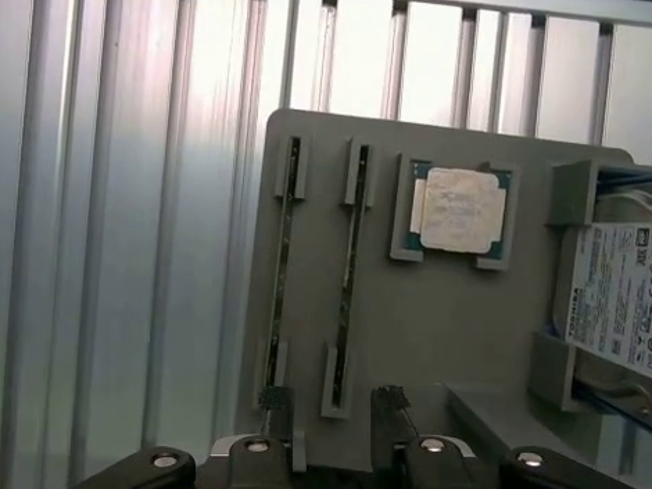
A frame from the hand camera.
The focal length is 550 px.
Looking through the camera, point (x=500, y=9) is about 0.315 m away.
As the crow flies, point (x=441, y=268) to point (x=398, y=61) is 0.120 m.
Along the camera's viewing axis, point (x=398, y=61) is 0.311 m out.
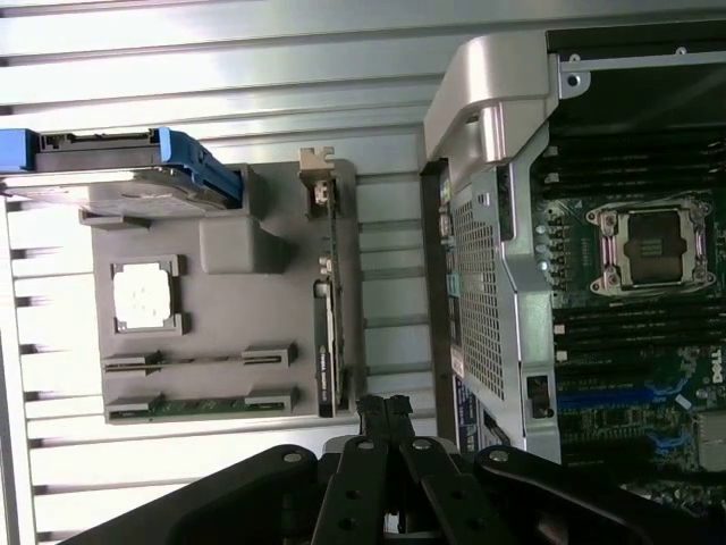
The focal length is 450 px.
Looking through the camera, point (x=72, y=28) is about 0.367 m away.
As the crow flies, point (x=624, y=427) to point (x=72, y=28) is 0.560 m.
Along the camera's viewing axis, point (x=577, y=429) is 0.358 m out.
